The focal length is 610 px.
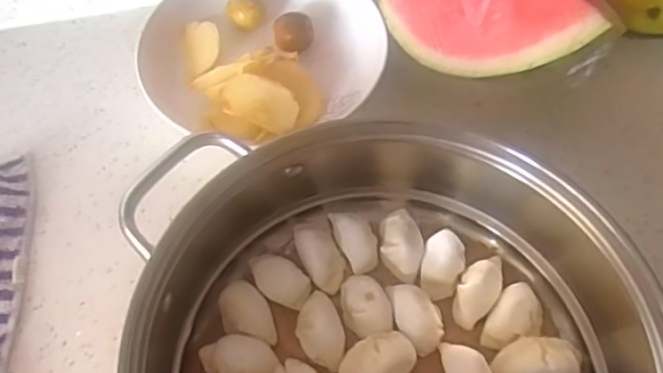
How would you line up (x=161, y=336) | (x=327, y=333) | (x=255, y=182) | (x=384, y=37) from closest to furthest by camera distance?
(x=161, y=336)
(x=327, y=333)
(x=255, y=182)
(x=384, y=37)

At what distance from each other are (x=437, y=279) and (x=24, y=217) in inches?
11.77

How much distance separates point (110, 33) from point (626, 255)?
44.8 centimetres

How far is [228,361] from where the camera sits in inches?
14.42

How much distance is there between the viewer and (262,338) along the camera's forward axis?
0.39m

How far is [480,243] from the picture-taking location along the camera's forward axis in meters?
0.43

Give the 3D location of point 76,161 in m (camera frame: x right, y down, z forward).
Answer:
(-0.200, -0.020, 0.467)

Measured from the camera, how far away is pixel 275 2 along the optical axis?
20.80 inches

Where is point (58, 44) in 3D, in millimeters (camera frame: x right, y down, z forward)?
(-245, -127, 530)

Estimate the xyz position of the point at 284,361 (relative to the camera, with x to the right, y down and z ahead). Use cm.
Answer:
(-3.0, 11.0, 38.5)

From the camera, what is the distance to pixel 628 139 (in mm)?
481

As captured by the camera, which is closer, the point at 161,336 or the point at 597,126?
the point at 161,336

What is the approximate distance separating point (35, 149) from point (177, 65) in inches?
5.17

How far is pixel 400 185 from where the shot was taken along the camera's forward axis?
1.474 ft

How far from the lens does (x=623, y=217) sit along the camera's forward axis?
44.7 cm

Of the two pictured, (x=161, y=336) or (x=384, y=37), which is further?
(x=384, y=37)

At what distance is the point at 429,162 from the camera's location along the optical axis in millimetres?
434

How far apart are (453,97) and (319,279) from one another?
19.9 cm

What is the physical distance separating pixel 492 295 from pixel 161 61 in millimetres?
303

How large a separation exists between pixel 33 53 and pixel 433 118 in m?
0.35

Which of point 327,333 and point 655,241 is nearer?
point 327,333

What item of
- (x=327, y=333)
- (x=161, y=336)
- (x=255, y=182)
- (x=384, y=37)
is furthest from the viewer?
(x=384, y=37)

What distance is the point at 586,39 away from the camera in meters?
0.39
